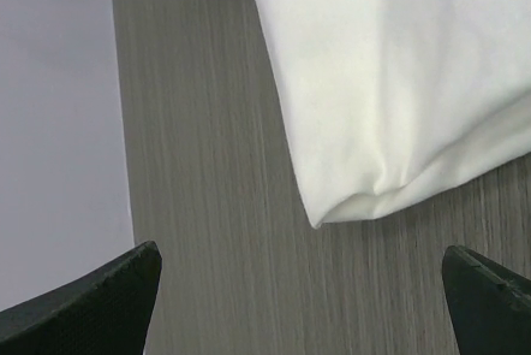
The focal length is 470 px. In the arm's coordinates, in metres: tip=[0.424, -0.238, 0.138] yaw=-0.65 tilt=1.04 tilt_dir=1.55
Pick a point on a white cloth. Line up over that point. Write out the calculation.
White cloth: pixel (442, 37)
Where the gripper would land: (477, 214)
Offset right in the image ≈ 0.005 m, after correcting for the viewing angle (in raw pixels, the point is left of the landing spot)
Offset up in the image ≈ 0.077 m
Image right, in the arm's axes = (cos(yaw), sin(yaw)) = (cos(-0.65), sin(-0.65)) = (0.796, -0.605)
Image up, in the arm's axes = (-sin(yaw), cos(yaw)) = (0.605, 0.796)
Move = offset right · image right + offset up · image up = 0.005 · (0.796, -0.605) + 0.077 · (0.605, 0.796) = (0.051, 0.058) m
Target = tip + move = (0.424, -0.238) + (0.051, 0.058) = (0.475, -0.180) m
Length of the move = √(0.051² + 0.058²) = 0.077 m
Lined up already (within 0.02 m)? 0.077 ≥ 0.02, so no
